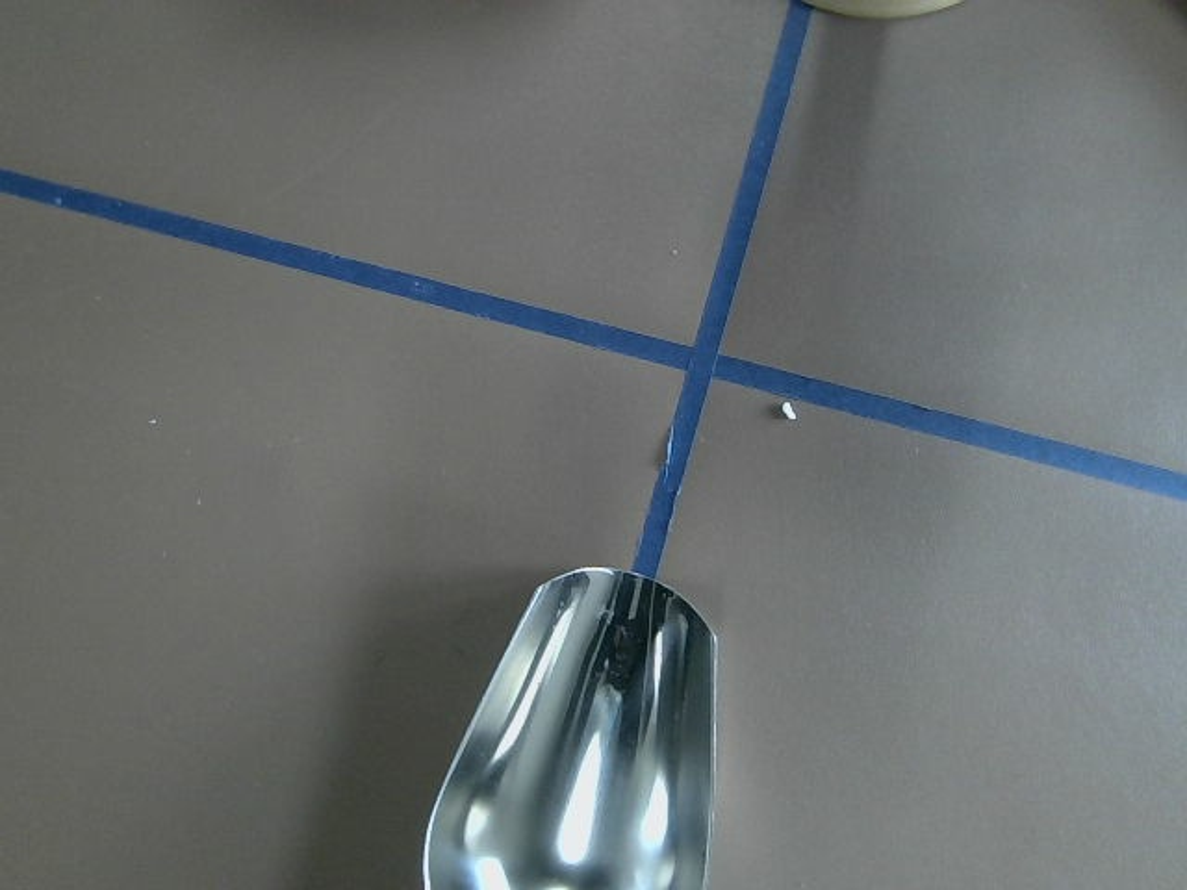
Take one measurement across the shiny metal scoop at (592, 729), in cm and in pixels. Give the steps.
Actual size ~ 9.1 cm
Endpoints: (468, 729), (713, 729)
Apparent size = 713 - 468 = 245 px
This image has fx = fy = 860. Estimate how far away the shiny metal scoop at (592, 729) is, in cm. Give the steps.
Distance from the camera = focal length * actual size / apparent size = 860 * 9.1 / 245 = 31.9 cm
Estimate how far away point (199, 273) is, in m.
0.365
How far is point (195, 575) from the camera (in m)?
0.352
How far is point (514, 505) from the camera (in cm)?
34.7
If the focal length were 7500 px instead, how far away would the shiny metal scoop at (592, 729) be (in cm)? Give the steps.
Distance from the camera = focal length * actual size / apparent size = 7500 * 9.1 / 245 = 278.6 cm
